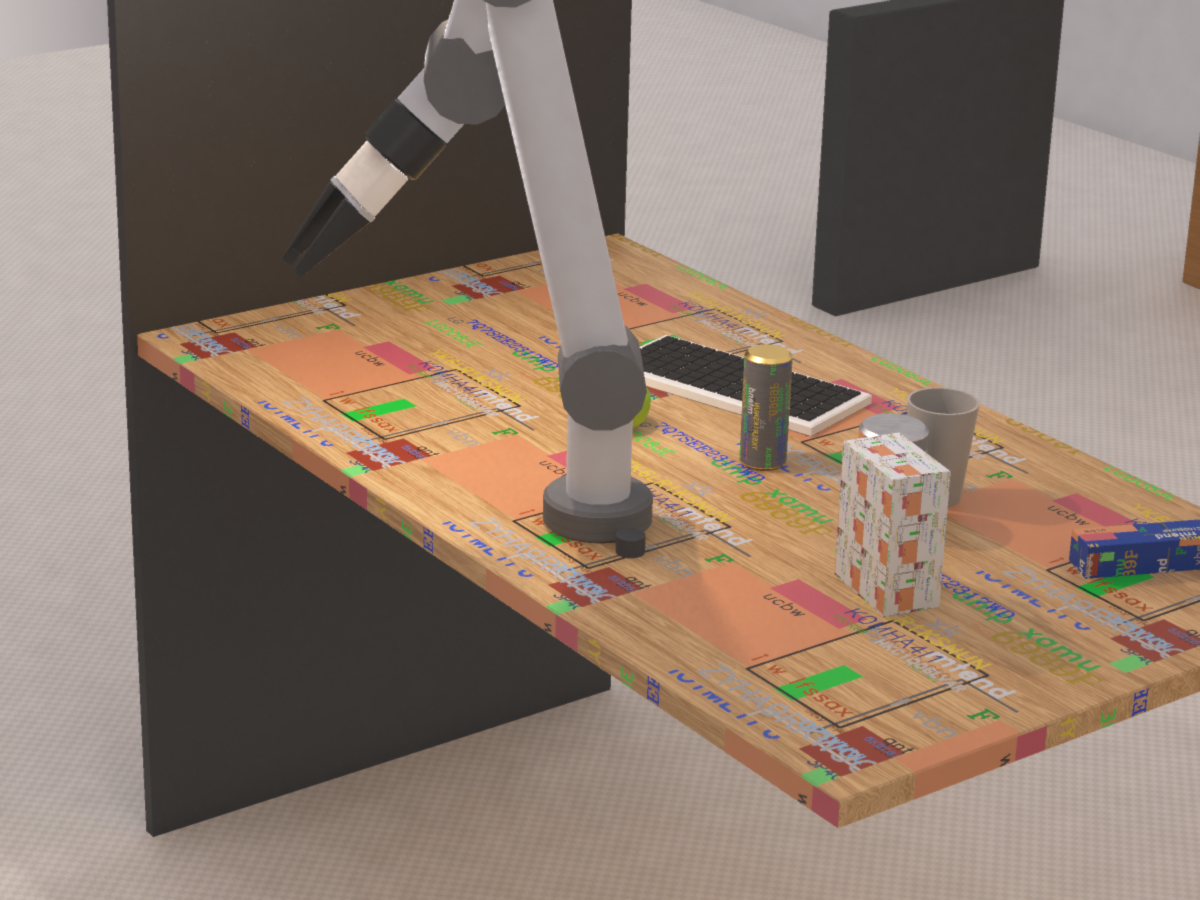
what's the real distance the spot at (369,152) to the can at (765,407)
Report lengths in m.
0.54 m
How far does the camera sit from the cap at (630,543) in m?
2.80 m
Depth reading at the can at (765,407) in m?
2.98 m
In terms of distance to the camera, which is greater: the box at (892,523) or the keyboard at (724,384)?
the keyboard
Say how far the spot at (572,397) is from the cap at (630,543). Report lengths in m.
0.16 m
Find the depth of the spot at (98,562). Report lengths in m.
4.40 m
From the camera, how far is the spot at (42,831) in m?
3.64 m
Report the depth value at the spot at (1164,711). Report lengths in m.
4.03 m
